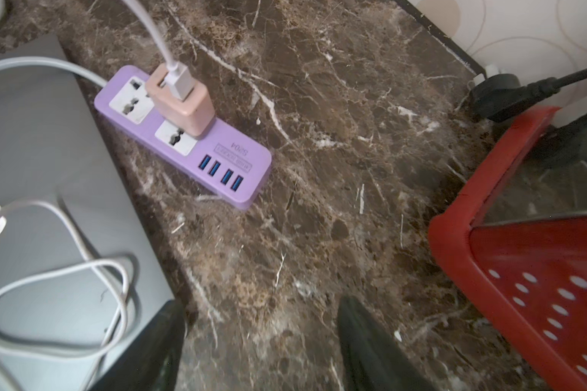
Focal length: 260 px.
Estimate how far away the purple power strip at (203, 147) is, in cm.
22.4
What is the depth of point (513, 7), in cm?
25.9
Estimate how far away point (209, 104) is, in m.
0.188
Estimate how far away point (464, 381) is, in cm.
19.6
